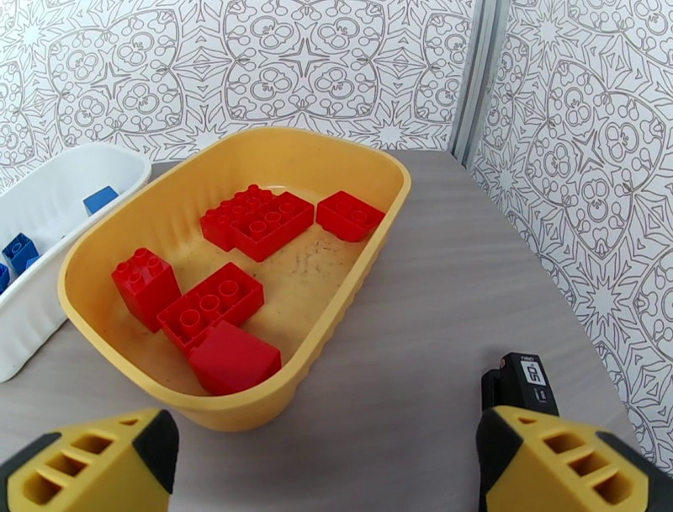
Question: How much distance separates the camera from the yellow tub at 278,160?
A: 32 cm
B: 55 cm
C: 95 cm
D: 165 cm
Answer: A

Question: How much distance separates the camera from the white tub at 50,201?
A: 27 cm
B: 15 cm
C: 49 cm
Answer: A

Question: How much distance separates the camera from the surface at 199,161?
A: 26 cm
B: 13 cm
Answer: A

Question: How much distance separates the camera from the surface at 257,498?
A: 10 cm
B: 14 cm
Answer: B

Question: How much distance separates the camera from the surface at 388,157?
A: 6 cm
B: 27 cm
C: 3 cm
D: 13 cm
Answer: B

Question: How much distance separates the camera from the surface at 368,395?
A: 20 cm
B: 13 cm
Answer: A

Question: Range to the surface at 406,294?
A: 26 cm
B: 14 cm
Answer: A

